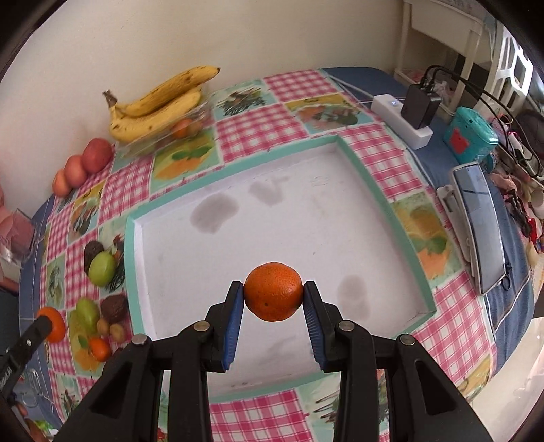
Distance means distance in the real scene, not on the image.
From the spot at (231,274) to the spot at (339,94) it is 368 mm.
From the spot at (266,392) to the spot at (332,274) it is 127 mm.
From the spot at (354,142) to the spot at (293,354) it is 270 mm.
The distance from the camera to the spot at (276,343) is 178 mm.
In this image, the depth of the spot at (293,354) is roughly 172 mm.
